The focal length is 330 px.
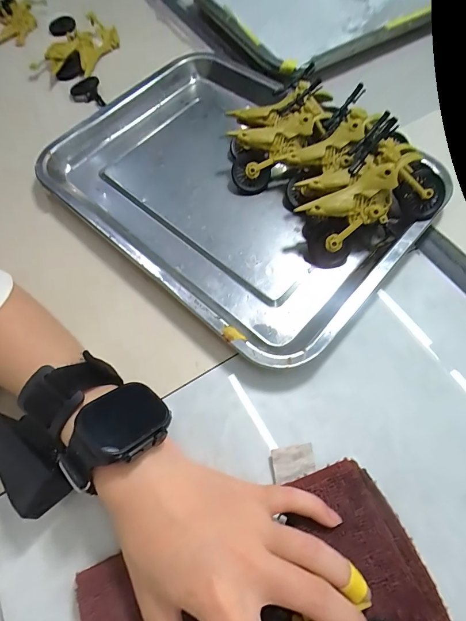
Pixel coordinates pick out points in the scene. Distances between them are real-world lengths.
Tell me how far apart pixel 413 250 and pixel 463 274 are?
1.79 inches

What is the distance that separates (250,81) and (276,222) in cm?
22.8

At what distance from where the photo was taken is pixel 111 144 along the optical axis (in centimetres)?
38.1

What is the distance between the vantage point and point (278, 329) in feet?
0.901

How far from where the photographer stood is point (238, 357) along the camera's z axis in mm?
268

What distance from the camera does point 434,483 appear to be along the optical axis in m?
0.225

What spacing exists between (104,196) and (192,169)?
95mm

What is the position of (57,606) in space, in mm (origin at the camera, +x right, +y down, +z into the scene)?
(-109, 184, 206)

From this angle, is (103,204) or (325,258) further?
(103,204)

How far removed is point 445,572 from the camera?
0.204 metres

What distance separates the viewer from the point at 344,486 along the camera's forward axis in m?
0.212

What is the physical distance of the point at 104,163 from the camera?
14.63 inches

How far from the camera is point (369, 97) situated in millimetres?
440

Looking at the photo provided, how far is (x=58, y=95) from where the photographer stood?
0.450 metres

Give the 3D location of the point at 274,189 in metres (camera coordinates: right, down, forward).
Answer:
(0.042, -0.124, 0.338)

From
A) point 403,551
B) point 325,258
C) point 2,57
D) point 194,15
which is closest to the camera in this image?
point 403,551

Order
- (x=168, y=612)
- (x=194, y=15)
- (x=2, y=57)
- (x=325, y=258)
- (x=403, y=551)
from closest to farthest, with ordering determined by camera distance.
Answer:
1. (x=168, y=612)
2. (x=403, y=551)
3. (x=325, y=258)
4. (x=2, y=57)
5. (x=194, y=15)

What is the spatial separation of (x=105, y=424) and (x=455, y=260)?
31.1cm

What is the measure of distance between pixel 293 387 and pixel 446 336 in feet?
0.424

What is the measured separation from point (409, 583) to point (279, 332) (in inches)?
6.88

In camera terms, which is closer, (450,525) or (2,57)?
(450,525)

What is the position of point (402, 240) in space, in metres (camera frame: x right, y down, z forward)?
(0.144, -0.060, 0.281)

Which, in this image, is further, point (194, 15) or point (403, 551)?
point (194, 15)
